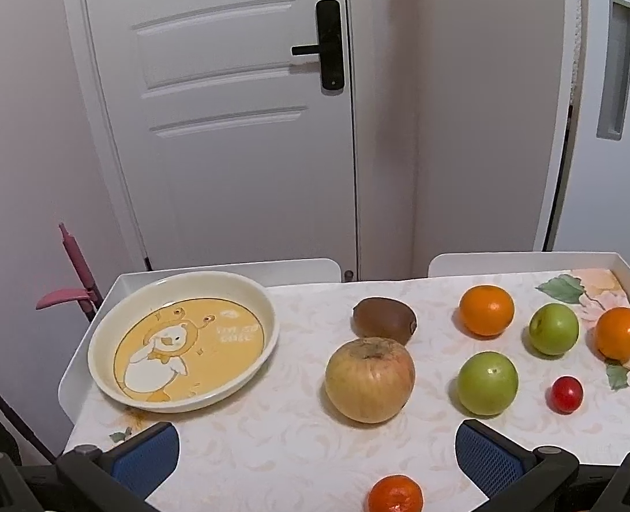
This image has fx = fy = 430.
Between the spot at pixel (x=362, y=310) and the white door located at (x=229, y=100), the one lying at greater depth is the white door located at (x=229, y=100).
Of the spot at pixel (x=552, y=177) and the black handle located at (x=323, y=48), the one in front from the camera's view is the spot at pixel (x=552, y=177).
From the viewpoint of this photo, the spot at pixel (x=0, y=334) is 76.3 cm away.
